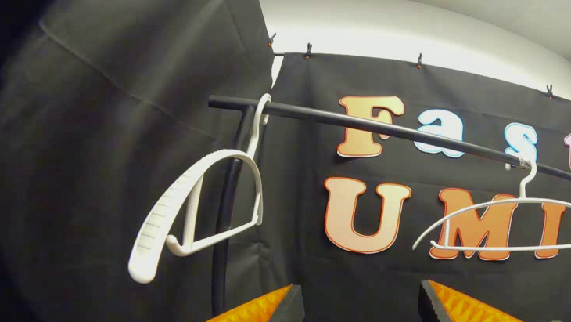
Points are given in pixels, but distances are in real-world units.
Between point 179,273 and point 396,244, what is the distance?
2.521 feet

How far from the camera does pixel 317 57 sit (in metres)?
1.220

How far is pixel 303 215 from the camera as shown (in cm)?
101.8

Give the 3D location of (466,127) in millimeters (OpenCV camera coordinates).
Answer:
(751, -178, 848)

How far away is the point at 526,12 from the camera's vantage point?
0.982 m

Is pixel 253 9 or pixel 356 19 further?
pixel 356 19

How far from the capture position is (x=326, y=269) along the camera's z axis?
909 millimetres

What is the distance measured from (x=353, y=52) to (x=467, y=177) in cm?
92.8

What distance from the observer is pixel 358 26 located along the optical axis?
144.2 centimetres

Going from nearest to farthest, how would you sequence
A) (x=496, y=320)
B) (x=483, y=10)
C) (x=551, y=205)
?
(x=496, y=320), (x=551, y=205), (x=483, y=10)

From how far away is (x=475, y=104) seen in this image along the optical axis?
85.3 cm

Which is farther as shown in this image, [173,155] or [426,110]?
[426,110]

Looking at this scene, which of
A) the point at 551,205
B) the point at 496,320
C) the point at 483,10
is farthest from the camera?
the point at 483,10

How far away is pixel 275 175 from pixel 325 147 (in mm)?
249

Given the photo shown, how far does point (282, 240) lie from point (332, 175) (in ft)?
1.214

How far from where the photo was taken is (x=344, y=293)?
848 mm

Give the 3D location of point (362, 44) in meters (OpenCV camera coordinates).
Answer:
(0.427, -0.842, 1.368)

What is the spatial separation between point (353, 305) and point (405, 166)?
0.675m

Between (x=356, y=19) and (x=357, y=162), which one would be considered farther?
(x=356, y=19)

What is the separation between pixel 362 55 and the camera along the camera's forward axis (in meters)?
1.120

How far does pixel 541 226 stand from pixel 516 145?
0.415m

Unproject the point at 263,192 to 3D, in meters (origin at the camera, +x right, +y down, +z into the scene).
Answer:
(-0.092, 0.144, 1.031)

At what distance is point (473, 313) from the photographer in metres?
0.069
